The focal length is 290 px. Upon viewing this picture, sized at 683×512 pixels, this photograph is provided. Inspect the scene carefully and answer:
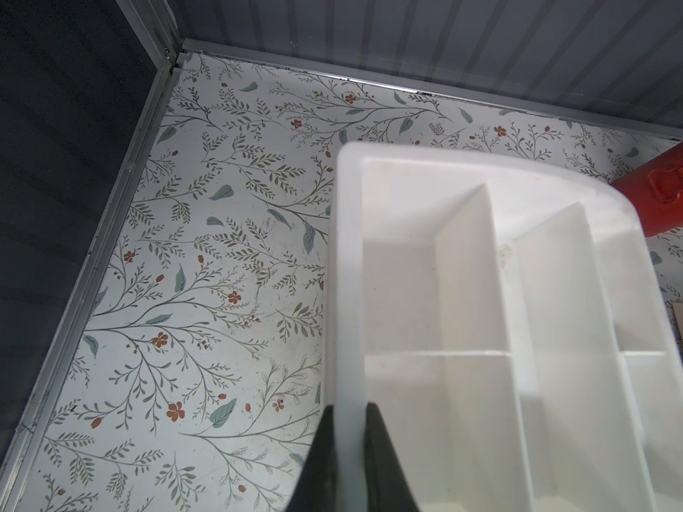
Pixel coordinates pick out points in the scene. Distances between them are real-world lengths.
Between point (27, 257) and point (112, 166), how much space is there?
15.5 centimetres

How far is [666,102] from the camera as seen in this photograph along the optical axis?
0.454 metres

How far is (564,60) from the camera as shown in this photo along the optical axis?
0.420 meters

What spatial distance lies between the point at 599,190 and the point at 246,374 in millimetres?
346

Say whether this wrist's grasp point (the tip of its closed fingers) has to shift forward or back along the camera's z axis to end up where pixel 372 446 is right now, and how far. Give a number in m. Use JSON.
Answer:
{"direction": "back", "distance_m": 0.021}

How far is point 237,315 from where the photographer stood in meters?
0.351

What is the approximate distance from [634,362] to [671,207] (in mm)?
357

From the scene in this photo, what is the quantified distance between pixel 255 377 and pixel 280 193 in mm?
221

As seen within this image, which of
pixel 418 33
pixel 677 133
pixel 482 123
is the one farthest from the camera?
pixel 677 133

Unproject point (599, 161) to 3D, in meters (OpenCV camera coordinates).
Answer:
(0.408, -0.140, 0.443)

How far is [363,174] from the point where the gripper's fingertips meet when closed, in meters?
0.094

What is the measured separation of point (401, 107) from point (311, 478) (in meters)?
0.474

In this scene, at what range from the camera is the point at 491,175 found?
0.139 m

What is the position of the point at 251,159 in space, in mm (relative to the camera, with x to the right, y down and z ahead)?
(-126, -127, 408)

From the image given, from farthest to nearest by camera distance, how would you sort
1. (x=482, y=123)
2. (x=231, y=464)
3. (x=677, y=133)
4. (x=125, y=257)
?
(x=677, y=133) → (x=482, y=123) → (x=125, y=257) → (x=231, y=464)

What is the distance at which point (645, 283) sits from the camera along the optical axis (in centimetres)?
14.3

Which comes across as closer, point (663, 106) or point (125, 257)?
point (125, 257)

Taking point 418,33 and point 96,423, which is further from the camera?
point 418,33

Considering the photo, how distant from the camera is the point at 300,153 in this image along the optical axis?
1.360ft

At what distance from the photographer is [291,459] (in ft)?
1.031

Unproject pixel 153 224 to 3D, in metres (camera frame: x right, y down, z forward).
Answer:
(-0.242, -0.038, 0.375)

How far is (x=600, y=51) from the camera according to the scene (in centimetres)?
40.1

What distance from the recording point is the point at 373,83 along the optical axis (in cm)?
46.2

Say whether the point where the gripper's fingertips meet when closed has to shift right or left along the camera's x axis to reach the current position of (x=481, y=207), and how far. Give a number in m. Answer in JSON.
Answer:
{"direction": "right", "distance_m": 0.069}

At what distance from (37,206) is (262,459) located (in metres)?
0.365

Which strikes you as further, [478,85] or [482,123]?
[478,85]

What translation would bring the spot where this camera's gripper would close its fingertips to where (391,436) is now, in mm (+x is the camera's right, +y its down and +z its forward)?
(24, 38, 55)
